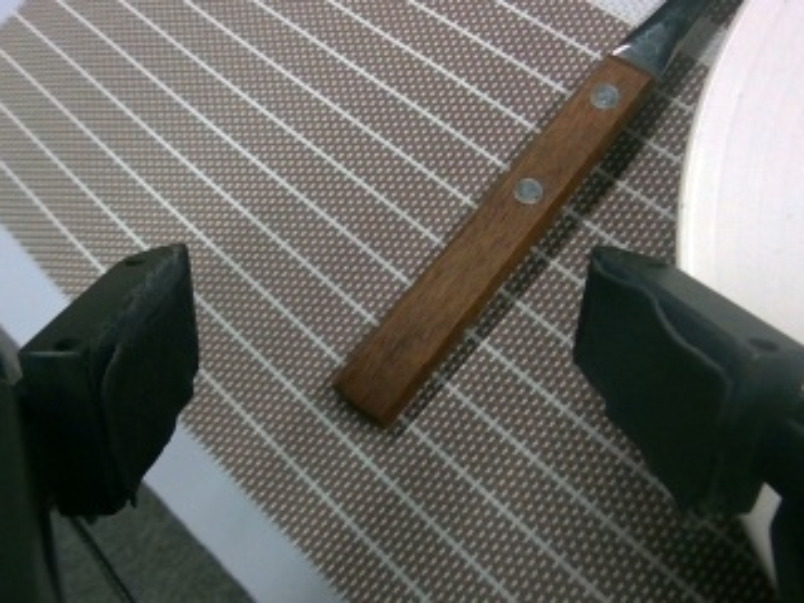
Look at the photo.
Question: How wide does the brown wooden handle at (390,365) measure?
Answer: 0.6 inches

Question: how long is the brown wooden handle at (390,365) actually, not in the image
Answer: 4.0 inches

